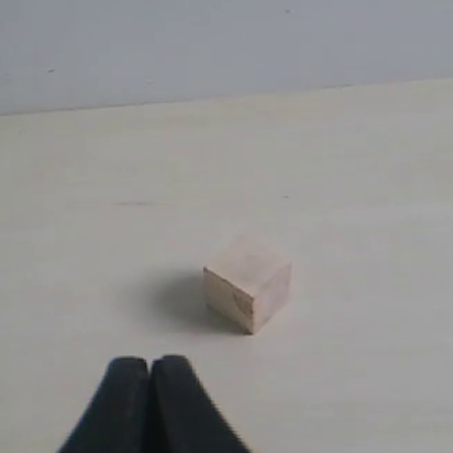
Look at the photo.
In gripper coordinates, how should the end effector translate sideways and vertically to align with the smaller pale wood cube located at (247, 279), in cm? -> right: 6.8cm; down: 11.1cm
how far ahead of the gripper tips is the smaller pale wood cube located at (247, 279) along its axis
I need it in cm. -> 28.4cm
